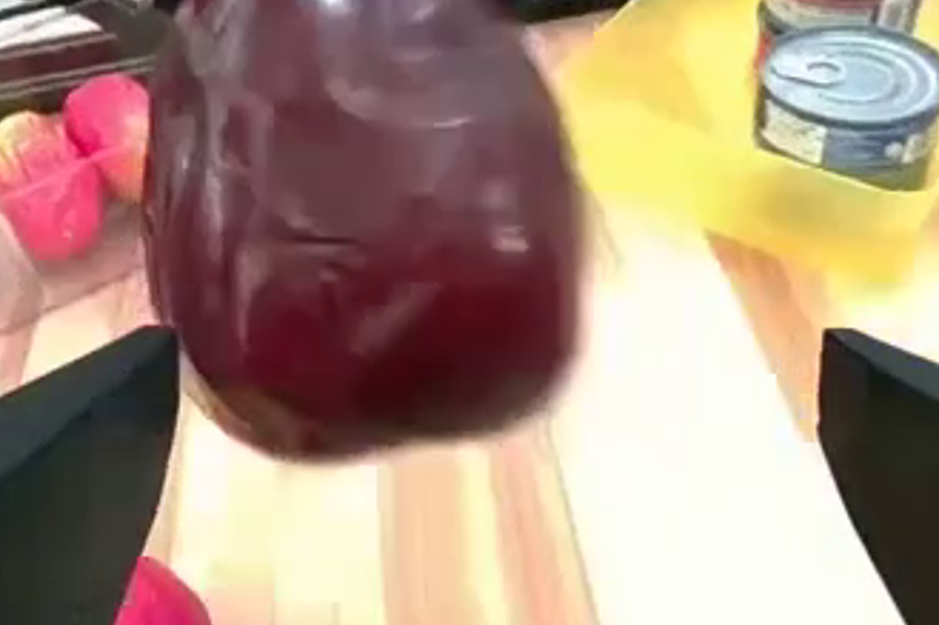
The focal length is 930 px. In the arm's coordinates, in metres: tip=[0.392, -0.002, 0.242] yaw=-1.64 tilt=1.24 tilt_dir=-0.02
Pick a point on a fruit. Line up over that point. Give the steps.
Fruit: pixel (355, 218)
Where the gripper would land: (505, 374)
Error right in the image: about -0.016 m
Error up in the image: about 0.015 m
Image right, in the arm's axes = (cos(yaw), sin(yaw)) = (cos(-1.64), sin(-1.64)) = (-0.069, -0.998)
Image up, in the arm's axes = (-sin(yaw), cos(yaw)) = (0.998, -0.069)
Move = error right * image right + error up * image up = -0.016 * (-0.069, -0.998) + 0.015 * (0.998, -0.069) = (0.016, 0.015) m
Target = tip + move = (0.392, -0.002) + (0.016, 0.015) = (0.408, 0.013) m
Length of the move = sqrt(0.016^2 + 0.015^2) = 0.022 m
Lined up before the move (within 0.02 m)? 0.022 >= 0.02, so no
